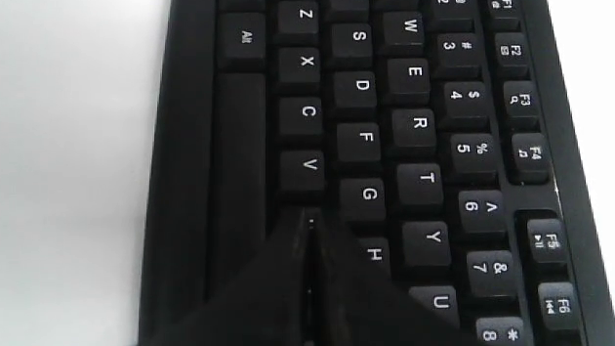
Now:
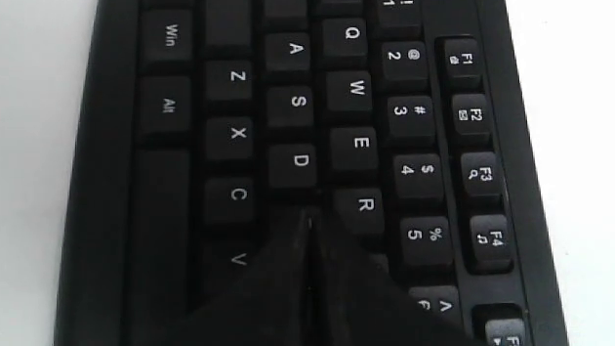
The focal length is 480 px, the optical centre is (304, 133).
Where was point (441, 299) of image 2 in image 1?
[488, 201]
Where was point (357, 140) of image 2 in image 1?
[411, 69]
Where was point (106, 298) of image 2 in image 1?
[196, 195]
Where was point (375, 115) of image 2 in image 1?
[426, 50]
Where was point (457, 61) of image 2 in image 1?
[498, 5]
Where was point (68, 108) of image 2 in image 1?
[152, 44]
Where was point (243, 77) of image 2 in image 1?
[310, 15]
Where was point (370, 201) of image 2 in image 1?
[424, 120]
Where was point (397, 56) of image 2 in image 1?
[446, 0]
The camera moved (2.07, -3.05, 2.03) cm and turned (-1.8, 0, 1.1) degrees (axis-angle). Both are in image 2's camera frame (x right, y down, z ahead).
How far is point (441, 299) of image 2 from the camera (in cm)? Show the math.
Match in image 1: (488, 201)
Lens distortion: small
With the camera's turn undone = (488, 201) rotated by (1.8, 0, -1.1) degrees = (488, 182)
Shift in y = 182 − 299 = -117 px
Pixels from centre = 182 − 133 = 49 px
Depth = (focal length × move down − pixels from centre × move ahead) / shift = (480 × (-3.05) − 49 × 2.03) / (-117) = (-1464 − 99.47) / (-117) = -1563.47 / (-117) = 13.4 cm
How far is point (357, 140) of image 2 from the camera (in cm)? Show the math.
Match in image 1: (411, 69)
Lens distortion: small
With the camera's turn undone = (411, 69) rotated by (1.8, 0, -1.1) degrees = (410, 52)
Shift in y = 52 − 140 = -88 px
Pixels from centre = 52 − 133 = -81 px
Depth = (focal length × move down − pixels from centre × move ahead) / shift = (480 × (-3.05) − (-81) × 2.03) / (-88) = (-1464 − (-164.43)) / (-88) = -1299.57 / (-88) = 14.8 cm
